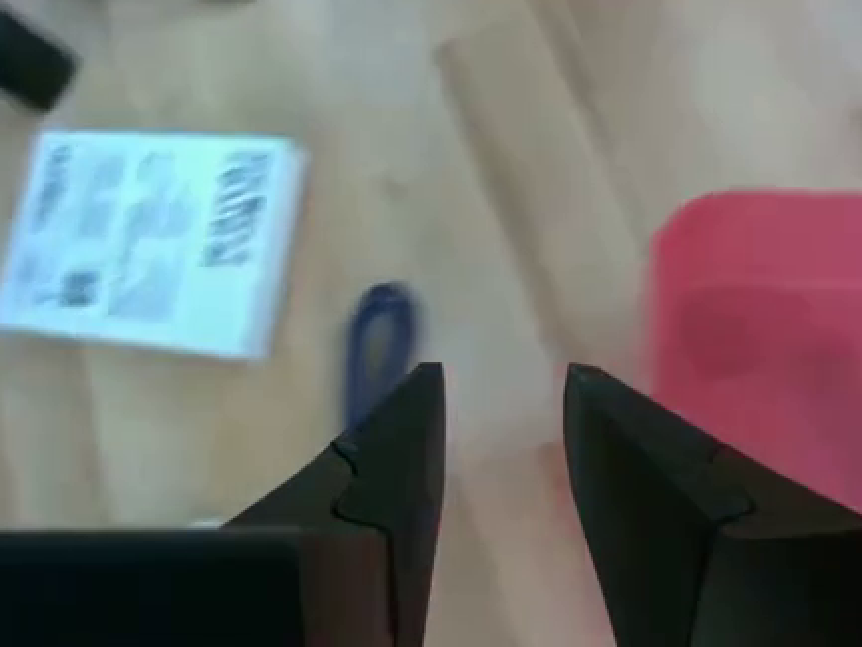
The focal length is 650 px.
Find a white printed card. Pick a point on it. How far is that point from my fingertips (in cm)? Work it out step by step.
Where the fingertips would meet: pixel (517, 396), depth ≈ 10.9 cm
White printed card: pixel (148, 241), depth ≈ 24.3 cm
Forward = object depth − fingertip depth = 24.3 − 10.9 = 13.4 cm
Right of the fingertips ≈ -12.6 cm
Down from the fingertips ≈ -3.5 cm
Straight-line distance = √(forward² + right² + down²) = √(13.4² + (-12.6)² + (-3.5)²) = 18.7 cm
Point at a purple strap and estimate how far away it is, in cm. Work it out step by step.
Position in the image: (385, 339)
Edges: (347, 353), (411, 358)
Span in the image = √((411 − 347)² + (358 − 353)²) = 64 px
Actual span ≈ 2.4 cm
Depth = focal length × actual span ÷ span in the image = 650 × 2.4 ÷ 64 = 24.4 cm
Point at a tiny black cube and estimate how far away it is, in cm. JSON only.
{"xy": [0, 48], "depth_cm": 26.1}
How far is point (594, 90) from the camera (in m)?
0.234
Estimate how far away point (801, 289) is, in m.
0.206
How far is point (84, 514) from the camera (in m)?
0.250
